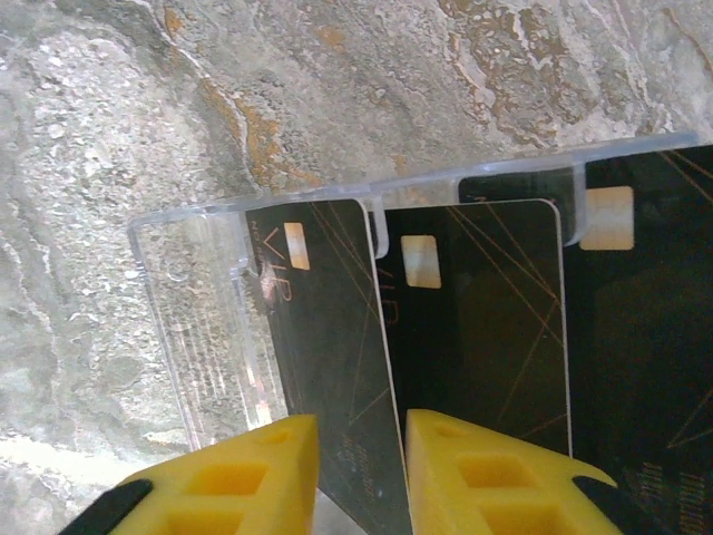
To approach the thin credit card at <640, 270>, should a gripper at the image's centre head left or right in the picture?

right

Were the photo reflected across its vertical midline, where would the thin credit card at <640, 270> end up, left or right?

left

